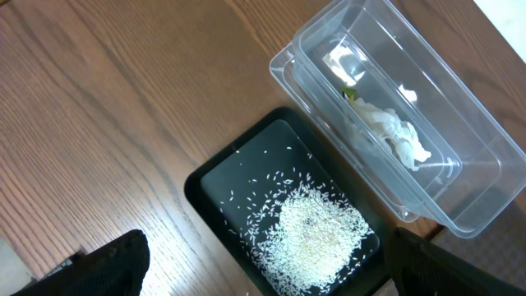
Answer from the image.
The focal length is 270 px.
Q1. The black tray at (x=278, y=146), left or right of the fingertips, and how much, in inches?
A1. right by 0.8 inches

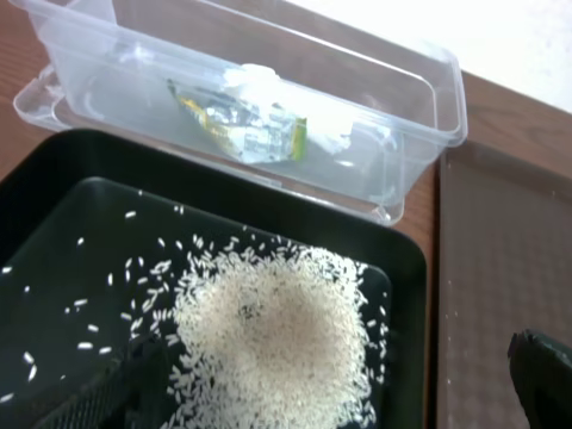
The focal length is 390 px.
Q2. The black tray at (x=64, y=198), left or right of the fingertips, and how much?
Options: right by 7.5 inches | left by 7.5 inches
A2. left by 7.5 inches

